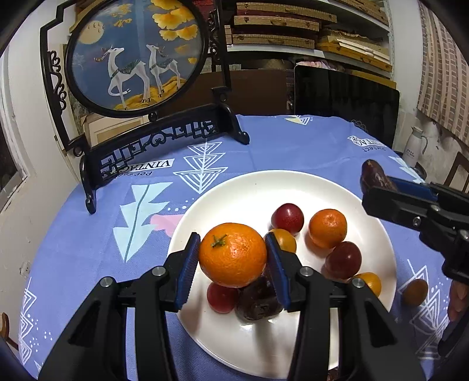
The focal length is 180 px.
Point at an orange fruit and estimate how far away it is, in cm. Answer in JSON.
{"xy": [232, 251], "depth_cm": 9.9}
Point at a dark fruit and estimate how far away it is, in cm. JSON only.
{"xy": [289, 217], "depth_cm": 18.6}
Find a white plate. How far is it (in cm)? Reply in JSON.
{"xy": [246, 202], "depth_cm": 24.6}
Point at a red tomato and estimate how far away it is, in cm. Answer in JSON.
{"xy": [222, 298], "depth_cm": 13.4}
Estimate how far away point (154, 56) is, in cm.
25.8
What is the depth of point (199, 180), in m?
0.32
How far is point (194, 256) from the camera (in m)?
0.10
